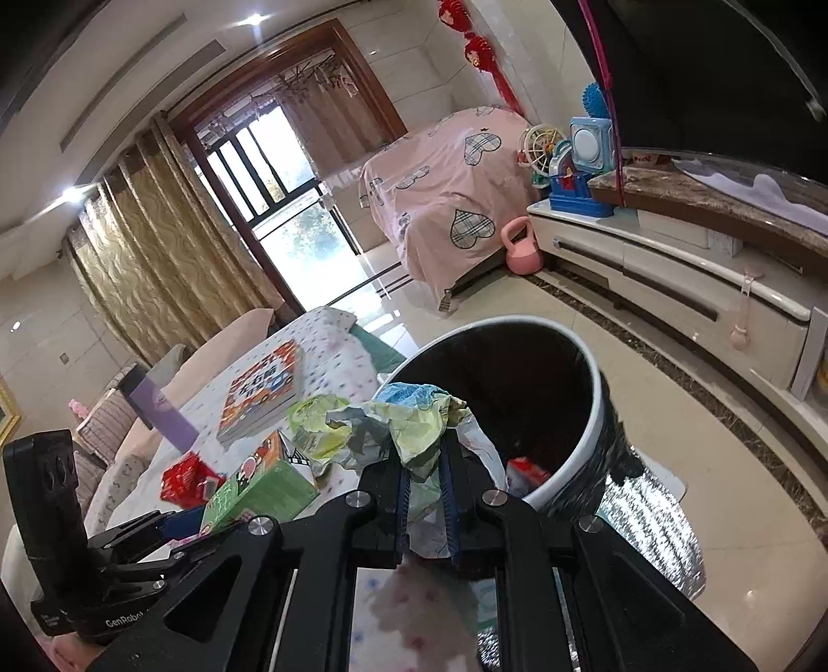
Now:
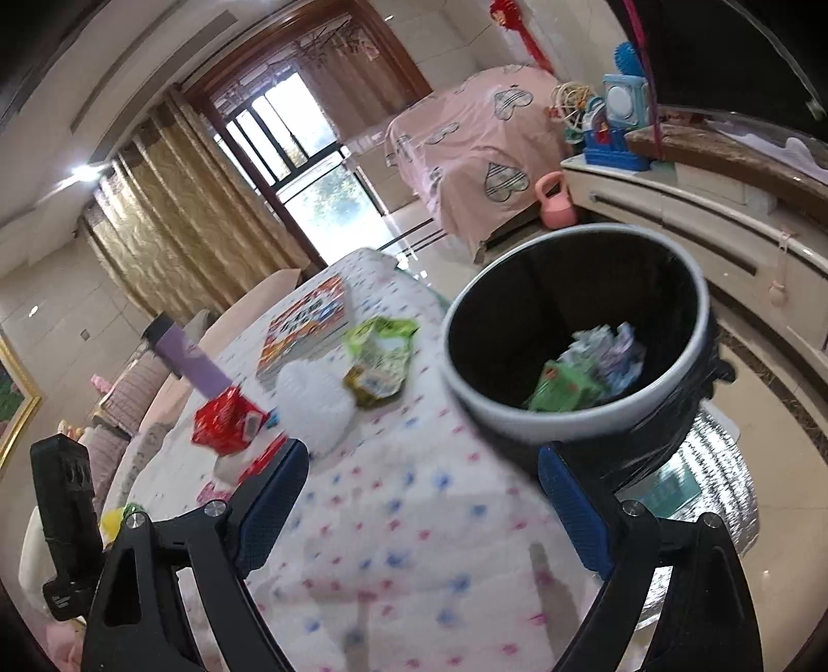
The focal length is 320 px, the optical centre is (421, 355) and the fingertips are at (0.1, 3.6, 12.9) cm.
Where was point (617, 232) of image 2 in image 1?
[536, 325]
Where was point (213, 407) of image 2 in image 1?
[177, 470]
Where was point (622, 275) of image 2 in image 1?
[542, 363]
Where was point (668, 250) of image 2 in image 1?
[576, 347]
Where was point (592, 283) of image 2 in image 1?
[514, 368]
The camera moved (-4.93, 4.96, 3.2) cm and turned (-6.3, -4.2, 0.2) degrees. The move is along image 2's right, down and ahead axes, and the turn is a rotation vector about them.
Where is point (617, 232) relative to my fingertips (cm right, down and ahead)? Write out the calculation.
Match in image 1: (536, 325)
Lens distortion: too large to triangulate
Depth by eye ≈ 21.9 cm
Right of the camera ≈ 16.7 cm
Down from the camera ≈ -10.4 cm
From the fingertips = (right, down, depth) - fingertips = (16.7, -10.4, 21.9) - (0.1, 3.6, 12.9) = (16.6, -14.0, 9.0) cm
Between the fingers? no
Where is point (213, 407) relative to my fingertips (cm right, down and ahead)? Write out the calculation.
Match in image 1: (177, 470)
Lens distortion: too large to triangulate
Depth by eye ≈ 26.5 cm
Right of the camera ≈ -20.6 cm
Down from the camera ≈ 5.2 cm
From the fingertips = (right, down, depth) - fingertips = (-20.6, 5.2, 26.5) - (0.1, 3.6, 12.9) = (-20.7, 1.6, 13.6) cm
Between the fingers? no
